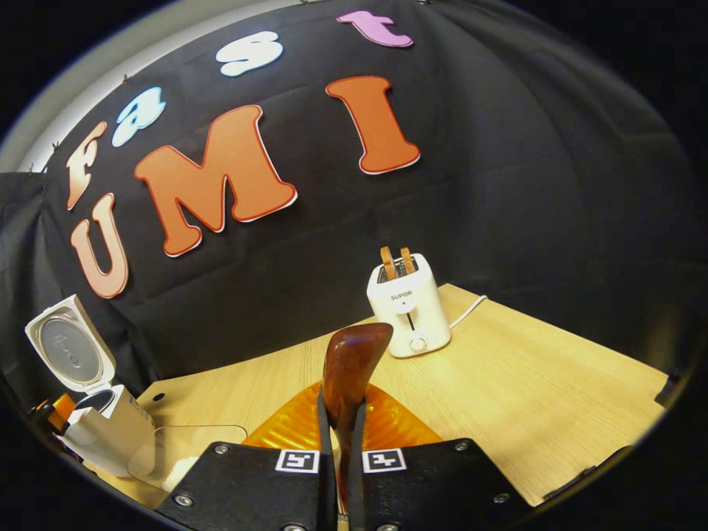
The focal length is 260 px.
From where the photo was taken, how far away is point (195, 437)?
329 mm

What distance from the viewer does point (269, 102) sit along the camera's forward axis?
0.416 m

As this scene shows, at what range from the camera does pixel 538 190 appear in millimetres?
444

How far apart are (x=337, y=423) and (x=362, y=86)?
2.115 ft

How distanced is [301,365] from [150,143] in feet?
2.365

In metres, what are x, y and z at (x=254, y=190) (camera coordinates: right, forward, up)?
(-0.201, 0.470, 0.175)

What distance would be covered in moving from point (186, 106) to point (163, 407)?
2.991ft

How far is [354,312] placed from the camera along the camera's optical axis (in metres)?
0.597

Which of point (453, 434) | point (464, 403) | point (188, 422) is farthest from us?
point (188, 422)

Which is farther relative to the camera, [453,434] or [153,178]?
[153,178]

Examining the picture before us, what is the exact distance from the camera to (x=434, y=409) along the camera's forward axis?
0.303m

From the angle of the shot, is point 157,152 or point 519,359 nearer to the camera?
point 519,359

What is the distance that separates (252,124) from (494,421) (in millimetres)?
719

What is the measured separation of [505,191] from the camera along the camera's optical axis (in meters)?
0.499

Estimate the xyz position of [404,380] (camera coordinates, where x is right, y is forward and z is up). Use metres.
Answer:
(0.091, 0.397, -0.227)

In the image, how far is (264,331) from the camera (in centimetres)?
57.2

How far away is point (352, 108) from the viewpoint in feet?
1.478

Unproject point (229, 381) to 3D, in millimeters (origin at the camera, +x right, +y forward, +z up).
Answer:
(-322, 538, -345)

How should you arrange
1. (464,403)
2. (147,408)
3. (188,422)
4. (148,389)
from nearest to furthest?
(464,403) < (188,422) < (147,408) < (148,389)

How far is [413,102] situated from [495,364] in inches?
25.11

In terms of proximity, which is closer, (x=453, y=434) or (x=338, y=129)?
(x=453, y=434)

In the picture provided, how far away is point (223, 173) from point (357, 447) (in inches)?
21.61

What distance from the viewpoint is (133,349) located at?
0.525 m
